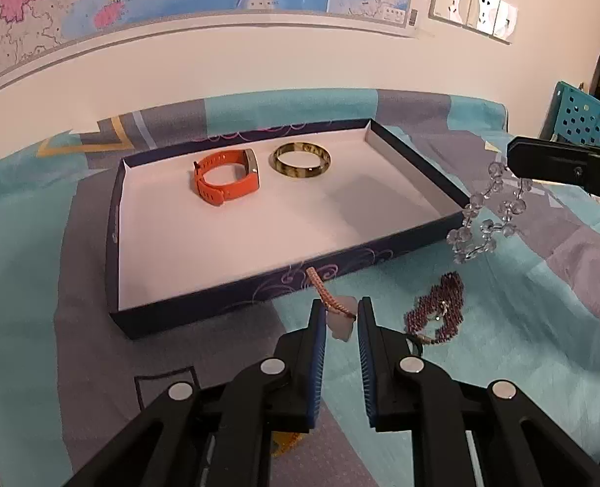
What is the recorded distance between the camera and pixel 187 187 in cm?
27.4

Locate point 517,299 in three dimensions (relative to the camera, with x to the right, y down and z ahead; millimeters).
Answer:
(178, 50, 201)

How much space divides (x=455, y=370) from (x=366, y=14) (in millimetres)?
433

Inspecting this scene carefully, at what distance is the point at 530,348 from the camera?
0.169 m

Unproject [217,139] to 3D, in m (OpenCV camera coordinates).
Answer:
(-0.088, -0.106, 0.293)

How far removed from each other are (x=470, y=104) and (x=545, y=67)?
34.5cm

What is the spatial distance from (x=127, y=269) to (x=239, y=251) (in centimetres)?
9.1

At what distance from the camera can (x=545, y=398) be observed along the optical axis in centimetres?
13.9

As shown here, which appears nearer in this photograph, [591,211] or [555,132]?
[591,211]

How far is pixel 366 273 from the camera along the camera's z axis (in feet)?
0.717

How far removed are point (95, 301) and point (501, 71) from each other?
0.758 metres

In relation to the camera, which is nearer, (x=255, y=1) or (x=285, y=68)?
(x=255, y=1)

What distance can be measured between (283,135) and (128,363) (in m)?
0.269

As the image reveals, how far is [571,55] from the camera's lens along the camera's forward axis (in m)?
0.475

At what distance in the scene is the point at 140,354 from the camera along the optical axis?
0.162 meters

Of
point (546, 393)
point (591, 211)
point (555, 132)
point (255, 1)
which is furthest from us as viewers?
point (555, 132)

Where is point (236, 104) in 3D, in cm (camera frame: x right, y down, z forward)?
(-8.4, -17.3, 34.8)

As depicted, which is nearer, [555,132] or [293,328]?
[293,328]

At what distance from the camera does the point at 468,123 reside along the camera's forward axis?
496 mm

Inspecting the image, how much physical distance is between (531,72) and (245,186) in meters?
0.742

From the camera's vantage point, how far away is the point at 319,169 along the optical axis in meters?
0.296

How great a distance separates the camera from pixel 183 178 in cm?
28.4

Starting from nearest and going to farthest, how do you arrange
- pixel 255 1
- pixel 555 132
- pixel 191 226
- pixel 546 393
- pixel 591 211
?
1. pixel 546 393
2. pixel 191 226
3. pixel 255 1
4. pixel 591 211
5. pixel 555 132
